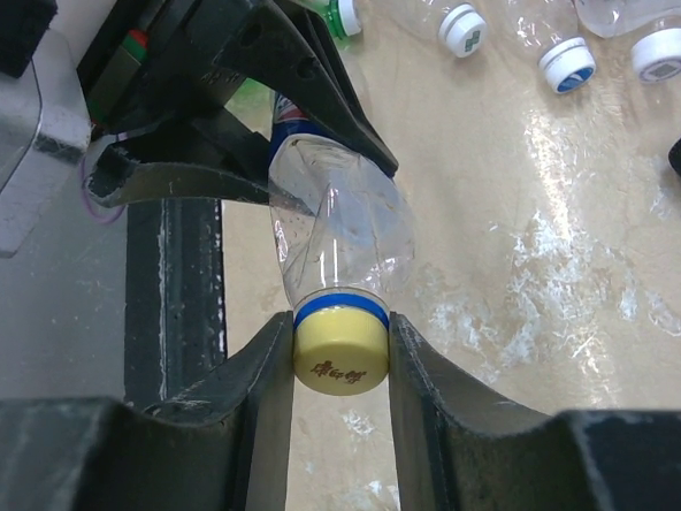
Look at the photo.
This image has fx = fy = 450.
How much more must the gripper move forward for its fingers to be level with the white cap near (664,54)?
(1) 18.2 cm (2) 29.9 cm
1
What forward advance puts the fingertips level with the bottle near (342,216)?
(1) 4.6 cm (2) 1.2 cm (3) 1.9 cm (4) 3.0 cm
4
I need to line up with the white cap near (664,54). How far sideways?
(1) 18.7 cm to the left (2) 18.7 cm to the right
2
Please report the distance between the fingertips and the yellow cap near (342,342).
(1) 4.3 cm (2) 2.2 cm
2
